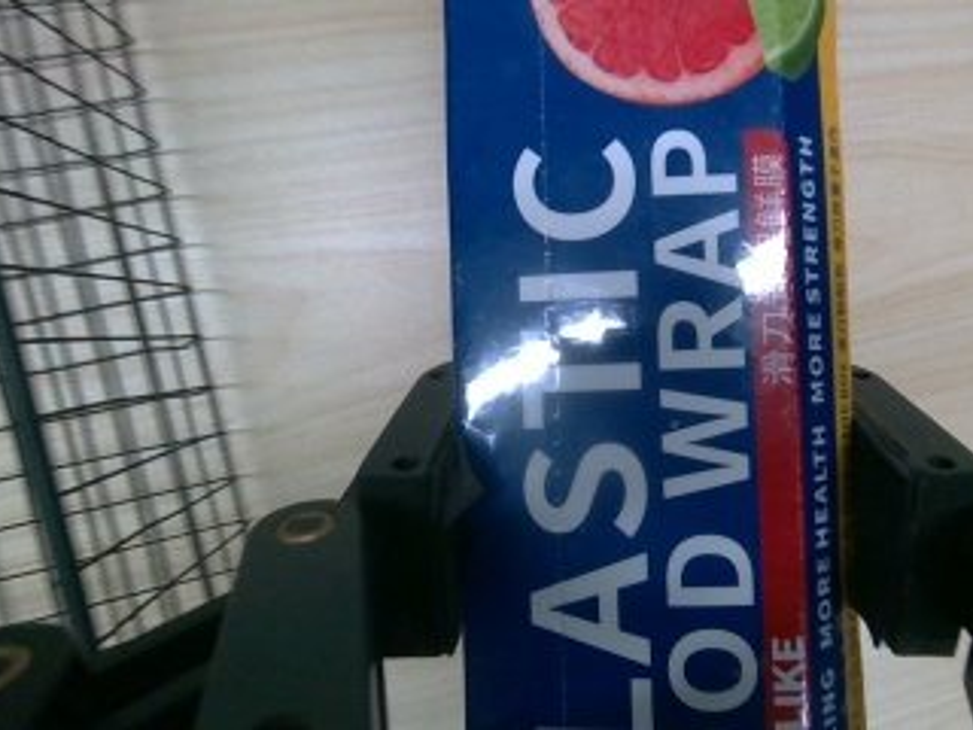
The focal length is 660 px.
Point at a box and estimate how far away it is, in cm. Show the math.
Pixel: (646, 129)
Opposite edges: (458, 370), (847, 357)
Size in the image = sqrt((847 - 458)^2 + (370 - 357)^2) = 389 px
True size: about 4.8 cm
Depth = focal length * true size / size in the image = 660 * 4.8 / 389 = 8.1 cm
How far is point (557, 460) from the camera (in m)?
0.080
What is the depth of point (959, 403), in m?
0.213
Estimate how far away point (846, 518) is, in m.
0.081
